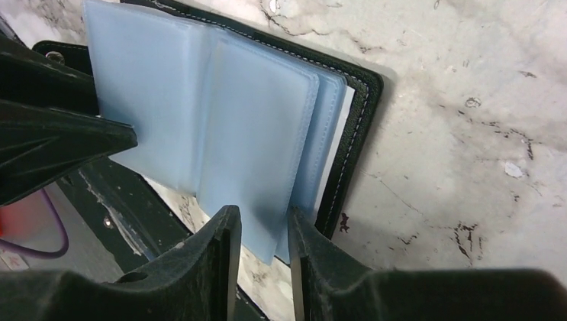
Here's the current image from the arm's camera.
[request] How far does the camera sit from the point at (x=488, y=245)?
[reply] 4 inches.
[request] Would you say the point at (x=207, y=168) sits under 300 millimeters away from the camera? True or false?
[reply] True.
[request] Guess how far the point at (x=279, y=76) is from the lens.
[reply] Looks like 5 inches.
